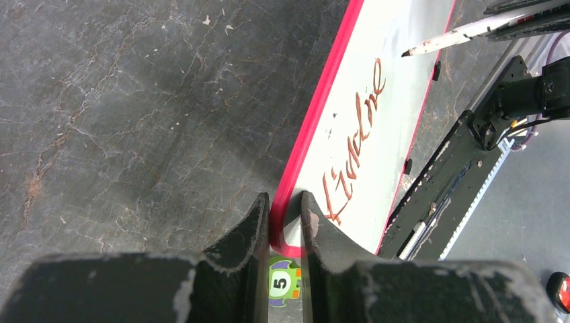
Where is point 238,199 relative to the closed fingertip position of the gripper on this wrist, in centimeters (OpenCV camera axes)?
(-5.6, 2.4, 18.2)

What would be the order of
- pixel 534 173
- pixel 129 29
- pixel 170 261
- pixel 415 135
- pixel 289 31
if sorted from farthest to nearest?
pixel 534 173
pixel 415 135
pixel 289 31
pixel 129 29
pixel 170 261

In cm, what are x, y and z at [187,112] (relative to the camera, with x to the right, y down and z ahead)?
(-10.8, -5.3, 30.9)

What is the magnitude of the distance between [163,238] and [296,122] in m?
0.199

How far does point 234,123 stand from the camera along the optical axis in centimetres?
32.9

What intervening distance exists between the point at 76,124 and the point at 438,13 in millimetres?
391

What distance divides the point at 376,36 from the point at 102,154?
26.2 centimetres

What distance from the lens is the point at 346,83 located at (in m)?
0.154

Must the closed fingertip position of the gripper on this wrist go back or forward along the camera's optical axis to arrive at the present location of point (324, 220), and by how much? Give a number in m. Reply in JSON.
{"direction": "back", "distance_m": 0.044}

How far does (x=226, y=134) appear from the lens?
0.325 metres

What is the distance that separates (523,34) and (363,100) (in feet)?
0.324

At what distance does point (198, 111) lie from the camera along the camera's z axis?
1.027ft

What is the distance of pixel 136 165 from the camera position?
289 mm

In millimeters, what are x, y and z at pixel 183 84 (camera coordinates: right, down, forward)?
(-113, -83, 307)

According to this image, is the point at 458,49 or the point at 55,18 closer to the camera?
the point at 55,18

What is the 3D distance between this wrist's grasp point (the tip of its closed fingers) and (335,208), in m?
0.053

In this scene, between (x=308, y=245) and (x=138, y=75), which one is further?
(x=138, y=75)

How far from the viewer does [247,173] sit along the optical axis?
33.5 cm

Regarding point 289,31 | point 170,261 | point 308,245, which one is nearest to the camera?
point 170,261

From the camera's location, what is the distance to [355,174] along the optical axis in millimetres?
209

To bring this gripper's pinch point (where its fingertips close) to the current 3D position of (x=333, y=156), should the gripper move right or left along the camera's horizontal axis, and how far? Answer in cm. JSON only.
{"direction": "right", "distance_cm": 2.6}

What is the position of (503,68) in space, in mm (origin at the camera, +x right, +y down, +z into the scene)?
(393, -173, 530)

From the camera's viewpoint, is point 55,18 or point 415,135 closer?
point 55,18

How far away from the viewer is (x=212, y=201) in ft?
1.047

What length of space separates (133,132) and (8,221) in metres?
0.125

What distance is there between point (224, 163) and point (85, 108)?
0.464ft

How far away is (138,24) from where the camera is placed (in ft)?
0.949
